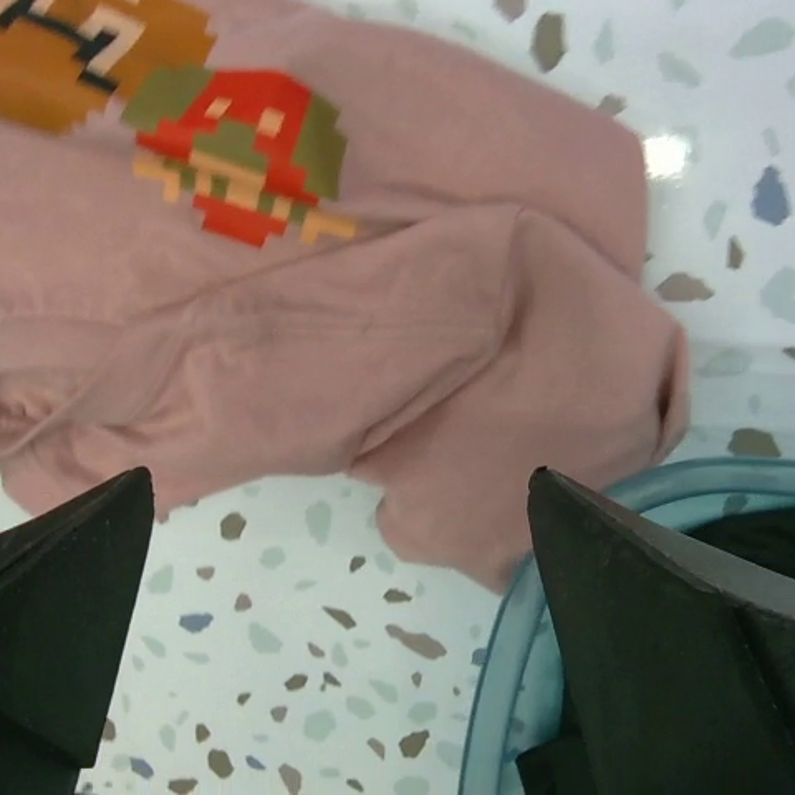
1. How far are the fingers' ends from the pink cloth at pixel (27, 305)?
about 0.21 m
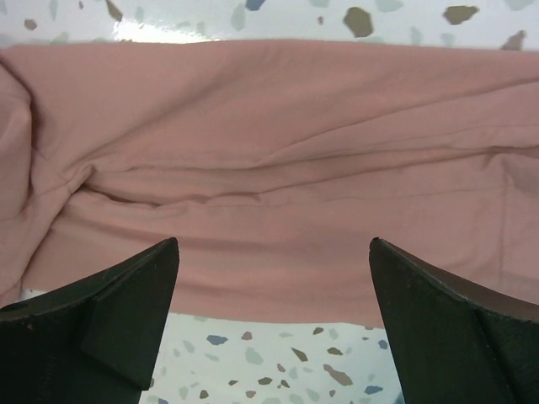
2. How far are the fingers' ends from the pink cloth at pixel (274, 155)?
about 0.12 m
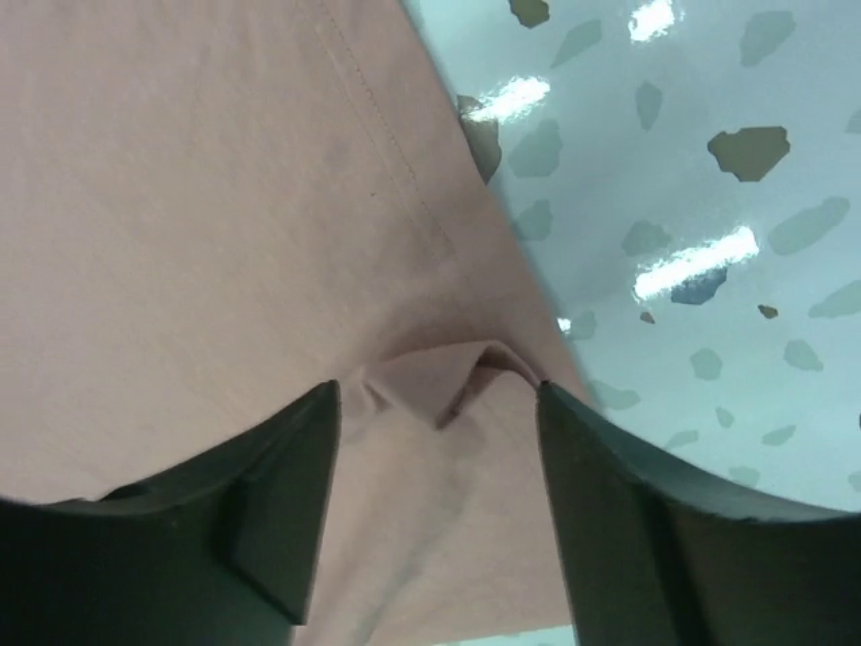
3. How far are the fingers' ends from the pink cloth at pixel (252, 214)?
about 0.09 m
